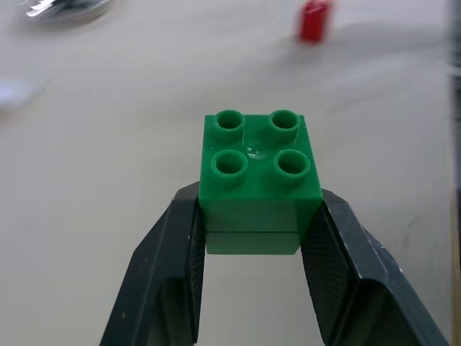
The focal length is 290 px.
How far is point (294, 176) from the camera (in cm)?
7.3
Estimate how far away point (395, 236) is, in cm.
18.6
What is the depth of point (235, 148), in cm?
8.5
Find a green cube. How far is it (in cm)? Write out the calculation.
Position in the image: (260, 194)
Edge pixels: (200, 182), (318, 182)
Size in the image = 318 − 200 = 118 px
Real size ≈ 3.2 cm
Distance from the camera = focal length × real size / size in the image = 290 × 3.2 / 118 = 7.9 cm
